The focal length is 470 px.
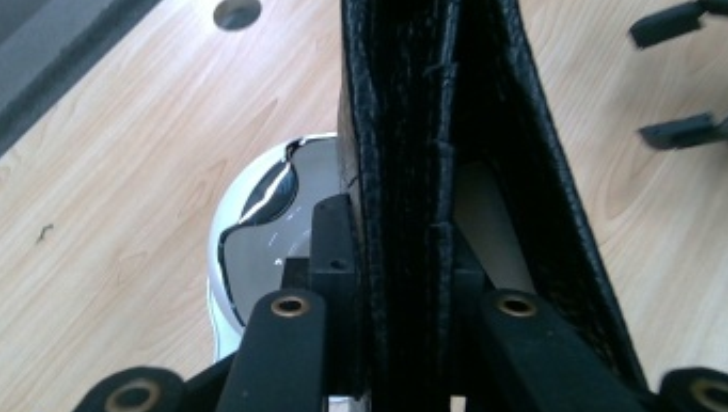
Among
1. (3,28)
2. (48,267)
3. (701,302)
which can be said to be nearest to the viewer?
(701,302)

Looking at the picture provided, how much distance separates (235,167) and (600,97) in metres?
0.300

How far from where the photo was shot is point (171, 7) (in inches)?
18.07

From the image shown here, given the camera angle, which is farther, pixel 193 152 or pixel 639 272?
pixel 193 152

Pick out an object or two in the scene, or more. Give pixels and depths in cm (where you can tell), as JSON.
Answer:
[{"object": "dish", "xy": [265, 233], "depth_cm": 23.4}, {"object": "wallet", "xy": [442, 144]}]

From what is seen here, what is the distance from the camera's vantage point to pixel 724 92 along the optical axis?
0.377m

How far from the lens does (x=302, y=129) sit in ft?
1.282

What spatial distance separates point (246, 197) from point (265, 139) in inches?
6.35

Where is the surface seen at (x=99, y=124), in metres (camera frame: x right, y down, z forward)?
(-0.244, -0.075, 0.407)

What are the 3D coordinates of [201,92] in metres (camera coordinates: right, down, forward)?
(-0.149, -0.103, 0.413)

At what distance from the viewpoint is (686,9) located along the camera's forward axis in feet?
1.074

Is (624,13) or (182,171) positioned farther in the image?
(624,13)

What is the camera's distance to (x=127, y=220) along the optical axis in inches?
14.43

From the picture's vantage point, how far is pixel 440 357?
0.075 metres

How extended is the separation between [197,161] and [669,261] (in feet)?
1.184

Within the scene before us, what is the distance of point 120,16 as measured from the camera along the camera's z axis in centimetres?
127.1

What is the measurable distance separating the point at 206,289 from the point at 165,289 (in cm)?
3.2

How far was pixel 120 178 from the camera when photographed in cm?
38.3
